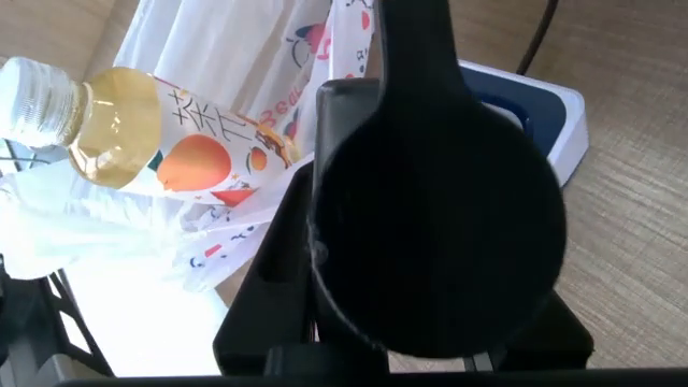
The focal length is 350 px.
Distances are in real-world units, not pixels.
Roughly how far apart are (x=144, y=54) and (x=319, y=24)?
14.4 cm

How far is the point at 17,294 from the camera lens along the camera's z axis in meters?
0.449

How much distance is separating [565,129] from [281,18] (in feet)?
0.815

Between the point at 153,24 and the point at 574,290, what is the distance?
0.335 m

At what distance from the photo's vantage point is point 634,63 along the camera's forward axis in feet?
0.577

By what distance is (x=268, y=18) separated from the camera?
0.304 metres

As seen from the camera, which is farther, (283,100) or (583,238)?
(283,100)

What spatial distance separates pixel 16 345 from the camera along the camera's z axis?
413 mm

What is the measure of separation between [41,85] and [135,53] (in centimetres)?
14.7

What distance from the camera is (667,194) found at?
0.160 meters

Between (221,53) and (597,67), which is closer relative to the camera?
(597,67)

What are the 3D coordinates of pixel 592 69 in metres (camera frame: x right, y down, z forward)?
(0.132, -0.065, 0.184)

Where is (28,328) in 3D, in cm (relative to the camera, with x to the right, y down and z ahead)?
(-37.9, 16.4, 41.8)

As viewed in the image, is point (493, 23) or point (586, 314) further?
point (493, 23)

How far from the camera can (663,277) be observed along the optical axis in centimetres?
15.5

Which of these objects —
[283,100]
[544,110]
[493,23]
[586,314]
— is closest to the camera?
[544,110]

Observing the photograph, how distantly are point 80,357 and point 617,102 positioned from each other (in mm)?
544

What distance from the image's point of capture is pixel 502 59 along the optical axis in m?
0.208

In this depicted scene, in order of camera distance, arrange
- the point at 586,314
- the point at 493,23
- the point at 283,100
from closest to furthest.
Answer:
the point at 586,314, the point at 493,23, the point at 283,100

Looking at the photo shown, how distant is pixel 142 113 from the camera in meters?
0.190

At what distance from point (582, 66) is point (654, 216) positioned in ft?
0.278

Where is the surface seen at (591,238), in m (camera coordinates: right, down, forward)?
(0.121, 0.022, 0.170)

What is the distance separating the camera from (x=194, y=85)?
1.019 feet
